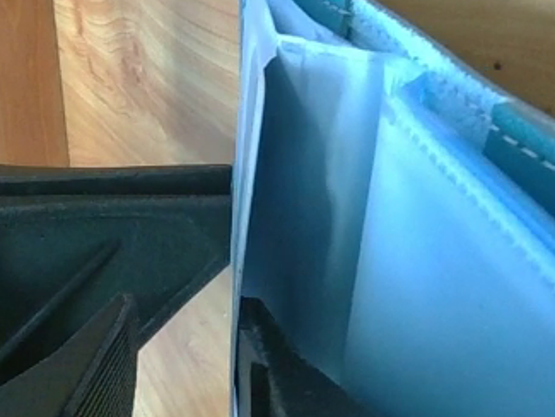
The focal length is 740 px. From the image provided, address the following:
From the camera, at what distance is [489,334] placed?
0.326 feet

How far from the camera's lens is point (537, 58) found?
105 mm

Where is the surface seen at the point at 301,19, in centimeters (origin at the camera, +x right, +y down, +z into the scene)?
(0.4, -3.3, 13.1)

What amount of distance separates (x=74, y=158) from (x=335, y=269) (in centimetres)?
31.9

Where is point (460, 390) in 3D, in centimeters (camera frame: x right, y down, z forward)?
(2.6, 2.6, 10.6)

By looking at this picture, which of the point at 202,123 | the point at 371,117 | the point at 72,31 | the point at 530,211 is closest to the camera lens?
the point at 530,211

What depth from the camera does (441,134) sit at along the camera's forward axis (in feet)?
0.35

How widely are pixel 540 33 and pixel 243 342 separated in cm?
6.3

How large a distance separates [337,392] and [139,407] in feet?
1.03

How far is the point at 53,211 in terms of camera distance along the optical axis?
17.9cm

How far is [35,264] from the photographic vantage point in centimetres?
18.4

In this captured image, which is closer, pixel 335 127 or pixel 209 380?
pixel 335 127

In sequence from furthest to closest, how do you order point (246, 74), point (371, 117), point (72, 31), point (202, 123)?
1. point (72, 31)
2. point (202, 123)
3. point (246, 74)
4. point (371, 117)

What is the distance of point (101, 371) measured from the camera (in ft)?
0.33

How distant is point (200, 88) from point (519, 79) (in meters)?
0.13

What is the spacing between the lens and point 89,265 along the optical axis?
18.5cm

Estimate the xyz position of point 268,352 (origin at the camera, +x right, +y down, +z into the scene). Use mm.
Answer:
(-1, 21, 109)

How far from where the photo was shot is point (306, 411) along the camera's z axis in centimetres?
8.7

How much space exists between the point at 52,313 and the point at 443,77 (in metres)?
0.12

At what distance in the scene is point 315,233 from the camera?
13.7 centimetres

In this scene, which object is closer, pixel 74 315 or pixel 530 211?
pixel 530 211

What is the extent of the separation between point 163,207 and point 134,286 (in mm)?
23

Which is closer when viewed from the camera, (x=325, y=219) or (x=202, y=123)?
(x=325, y=219)
